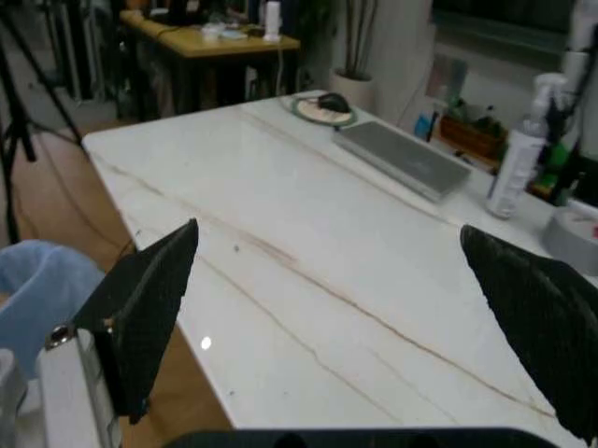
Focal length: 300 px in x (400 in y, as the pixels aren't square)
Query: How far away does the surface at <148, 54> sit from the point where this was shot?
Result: Maybe 2.234 metres.
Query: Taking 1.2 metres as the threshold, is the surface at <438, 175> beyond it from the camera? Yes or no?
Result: no
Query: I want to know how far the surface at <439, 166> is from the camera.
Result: 0.744 metres or so.
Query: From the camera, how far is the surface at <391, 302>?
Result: Roughly 0.438 metres from the viewpoint.
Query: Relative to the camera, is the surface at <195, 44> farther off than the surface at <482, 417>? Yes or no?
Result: yes
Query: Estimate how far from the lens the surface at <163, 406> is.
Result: 1.114 metres or so.
